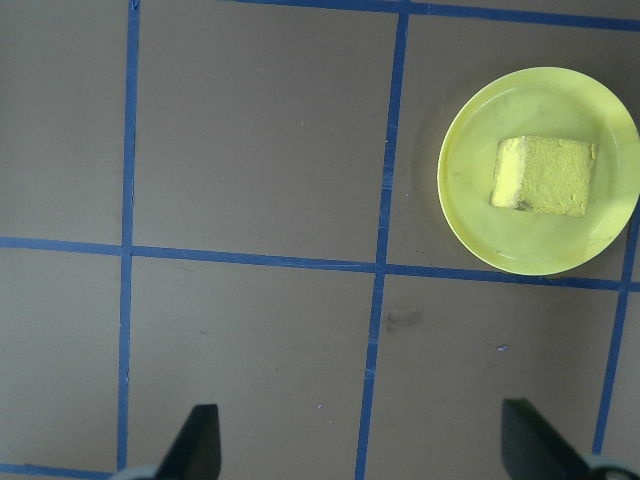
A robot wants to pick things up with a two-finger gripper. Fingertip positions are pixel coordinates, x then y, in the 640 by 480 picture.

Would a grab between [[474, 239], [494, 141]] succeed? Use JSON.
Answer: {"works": false, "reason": "slips"}

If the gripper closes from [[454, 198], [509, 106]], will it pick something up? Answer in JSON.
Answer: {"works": false, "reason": "slips"}

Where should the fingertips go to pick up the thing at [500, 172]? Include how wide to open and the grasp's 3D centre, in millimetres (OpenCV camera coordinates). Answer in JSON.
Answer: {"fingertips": [[516, 130], [559, 222]], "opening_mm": 90, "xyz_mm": [185, -54, 399]}

